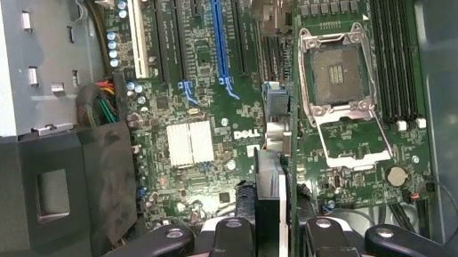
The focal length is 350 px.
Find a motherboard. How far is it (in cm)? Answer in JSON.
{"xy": [197, 68], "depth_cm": 36.1}
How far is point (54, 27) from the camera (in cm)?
27.6
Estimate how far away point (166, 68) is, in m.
0.357
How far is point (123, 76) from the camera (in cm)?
35.5
